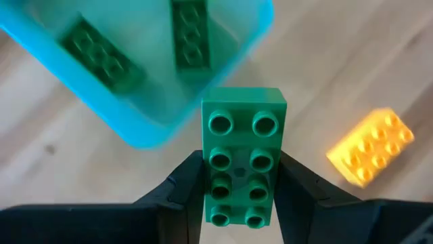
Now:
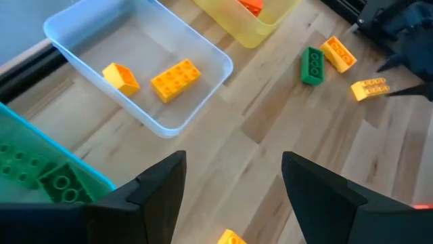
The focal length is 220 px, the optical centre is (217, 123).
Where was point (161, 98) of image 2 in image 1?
out of view
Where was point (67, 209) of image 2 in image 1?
on the gripper
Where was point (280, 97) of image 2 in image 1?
out of view
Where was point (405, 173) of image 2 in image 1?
out of view
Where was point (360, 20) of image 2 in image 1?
out of view
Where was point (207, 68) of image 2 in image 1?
out of view
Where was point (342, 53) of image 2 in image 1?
out of view
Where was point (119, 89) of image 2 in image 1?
out of view
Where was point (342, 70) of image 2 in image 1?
out of view
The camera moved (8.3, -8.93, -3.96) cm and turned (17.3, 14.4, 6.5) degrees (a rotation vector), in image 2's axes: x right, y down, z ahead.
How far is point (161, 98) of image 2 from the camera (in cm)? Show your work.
Match in image 1: out of view, so can't triangulate
Estimated depth ≈ 29.8 cm
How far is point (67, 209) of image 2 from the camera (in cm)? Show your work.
Match in image 1: it moves with the camera, so can't triangulate
Estimated depth ≈ 3.5 cm
